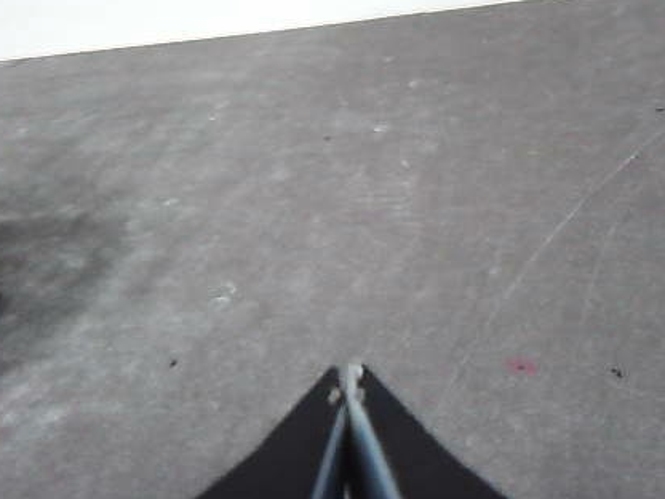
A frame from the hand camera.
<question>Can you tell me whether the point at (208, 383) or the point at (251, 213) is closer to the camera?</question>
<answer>The point at (208, 383)</answer>
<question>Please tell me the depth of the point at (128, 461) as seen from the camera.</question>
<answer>11.5 inches</answer>
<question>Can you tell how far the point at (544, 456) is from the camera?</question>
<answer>10.1 inches</answer>
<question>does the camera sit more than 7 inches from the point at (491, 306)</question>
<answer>Yes</answer>
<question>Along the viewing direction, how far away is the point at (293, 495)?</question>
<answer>3.3 inches</answer>
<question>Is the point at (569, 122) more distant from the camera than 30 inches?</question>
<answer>No</answer>
